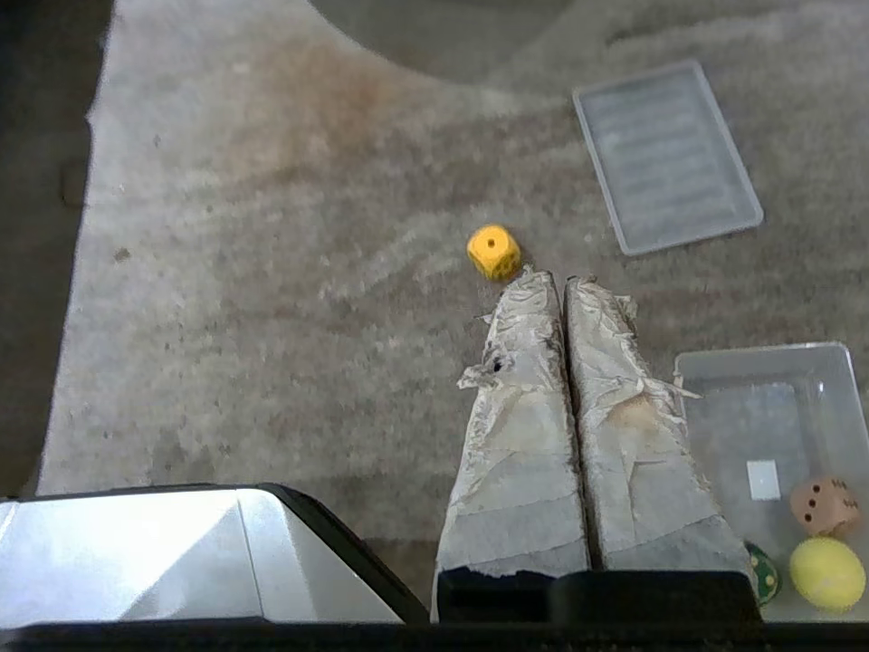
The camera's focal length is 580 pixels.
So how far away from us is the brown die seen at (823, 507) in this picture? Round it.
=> 57 cm
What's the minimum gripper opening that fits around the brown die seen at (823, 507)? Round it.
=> 6 cm
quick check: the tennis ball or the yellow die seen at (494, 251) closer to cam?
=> The tennis ball
